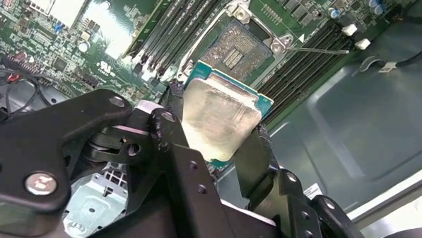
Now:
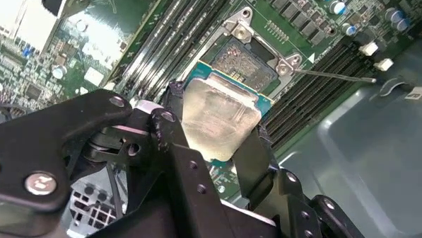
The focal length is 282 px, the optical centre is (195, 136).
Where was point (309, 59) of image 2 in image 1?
[299, 38]
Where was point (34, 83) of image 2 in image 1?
[61, 57]
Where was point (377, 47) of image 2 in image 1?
[356, 28]
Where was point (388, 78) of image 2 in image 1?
[367, 56]
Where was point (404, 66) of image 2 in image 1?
[381, 46]
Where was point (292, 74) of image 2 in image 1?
[284, 52]
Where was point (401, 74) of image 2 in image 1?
[378, 52]
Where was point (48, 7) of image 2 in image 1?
out of view
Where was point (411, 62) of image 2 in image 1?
[386, 42]
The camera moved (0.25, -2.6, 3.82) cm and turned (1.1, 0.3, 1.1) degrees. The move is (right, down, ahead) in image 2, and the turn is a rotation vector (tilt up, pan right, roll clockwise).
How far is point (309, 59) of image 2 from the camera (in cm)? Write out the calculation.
Match in image 1: (299, 38)
Lens distortion: small
Without the rotation = (299, 38) rotated by (-1.1, -0.3, -1.1) degrees = (295, 42)
Shift in y = 42 - 59 = -17 px
Pixels from centre = 42 - 136 = -94 px
Depth = (focal length × move down - pixels from centre × move ahead) / shift = (282 × (-2.6) - (-94) × 3.82) / (-17) = (-733.2 - (-359.08)) / (-17) = -374.12 / (-17) = 22.0 cm
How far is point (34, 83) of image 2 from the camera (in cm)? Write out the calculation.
Match in image 1: (61, 57)
Lens distortion: small
Without the rotation = (61, 57) rotated by (-1.1, -0.3, -1.1) degrees = (58, 65)
Shift in x = 58 - 34 = 24 px
Pixels from centre = 58 - 195 = -137 px
Depth = (focal length × move right - pixels from centre × move ahead) / shift = (282 × 0.25 - (-137) × 3.82) / 24 = (70.5 - (-523.34)) / 24 = 593.84 / 24 = 24.7 cm
